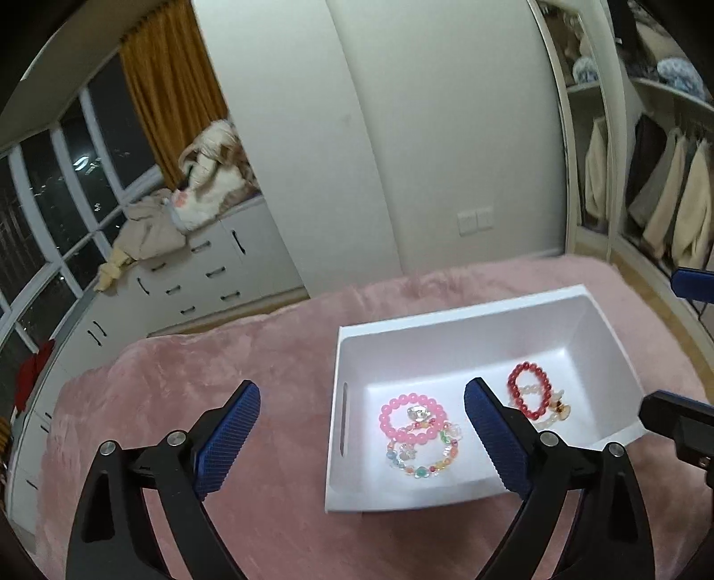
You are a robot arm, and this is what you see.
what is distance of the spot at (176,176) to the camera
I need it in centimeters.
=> 135.0 cm
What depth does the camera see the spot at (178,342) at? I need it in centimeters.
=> 53.1 cm
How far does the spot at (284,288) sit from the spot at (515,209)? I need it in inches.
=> 48.6 in
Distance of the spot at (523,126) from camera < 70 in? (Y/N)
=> Y
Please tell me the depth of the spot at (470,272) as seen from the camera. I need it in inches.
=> 17.2 in
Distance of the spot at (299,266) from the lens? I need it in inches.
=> 39.7 in
